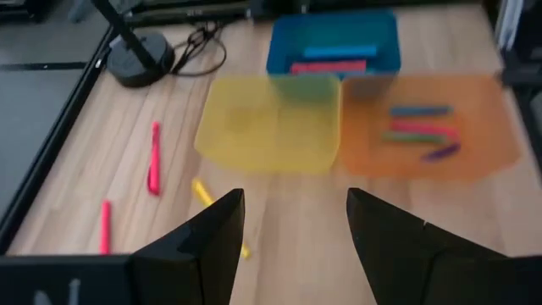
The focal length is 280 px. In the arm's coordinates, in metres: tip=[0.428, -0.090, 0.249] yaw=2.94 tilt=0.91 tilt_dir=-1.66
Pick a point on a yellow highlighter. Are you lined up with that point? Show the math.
Yellow highlighter: pixel (198, 189)
Going straight down, the gripper lands at: (315, 282)
Gap right in the picture ≈ -0.155 m
Gap up in the picture ≈ 0.124 m
Picture right, in the arm's axes = (cos(yaw), sin(yaw)) = (cos(2.94), sin(2.94)) = (-0.980, 0.200)
Picture up, in the arm's axes = (-sin(yaw), cos(yaw)) = (-0.200, -0.980)
Move = gap right × picture right + gap up × picture up = -0.155 × (-0.980, 0.200) + 0.124 × (-0.200, -0.980) = (0.127, -0.153) m
Target = tip + move = (0.428, -0.090) + (0.127, -0.153) = (0.555, -0.243) m
Length of the move = √(0.127² + (-0.153)²) = 0.199 m
Lined up (within 0.02 m)? 0.199 ≥ 0.02, so no
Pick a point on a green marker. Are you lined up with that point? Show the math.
Green marker: pixel (392, 135)
Going straight down, the gripper lands at: (315, 282)
Gap right in the picture ≈ 0.125 m
Gap up in the picture ≈ 0.185 m
Picture right, in the arm's axes = (cos(yaw), sin(yaw)) = (cos(2.94), sin(2.94)) = (-0.980, 0.200)
Picture up, in the arm's axes = (-sin(yaw), cos(yaw)) = (-0.200, -0.980)
Move = gap right × picture right + gap up × picture up = 0.125 × (-0.980, 0.200) + 0.185 × (-0.200, -0.980) = (-0.160, -0.156) m
Target = tip + move = (0.428, -0.090) + (-0.160, -0.156) = (0.268, -0.246) m
Length of the move = √((-0.160)² + (-0.156)²) = 0.223 m
Lined up (within 0.02 m)? 0.223 ≥ 0.02, so no
